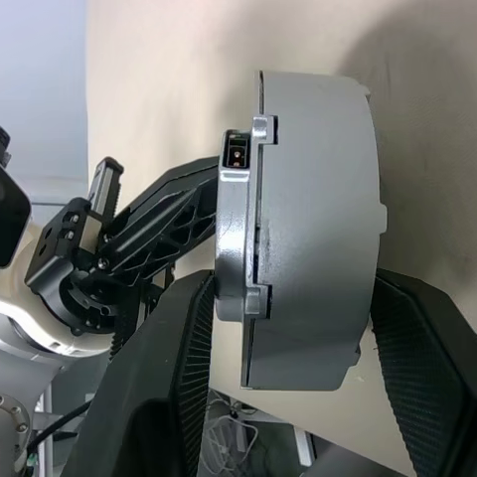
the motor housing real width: 4 centimeters.
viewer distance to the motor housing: 8 centimeters.
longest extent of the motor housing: 8 centimeters.
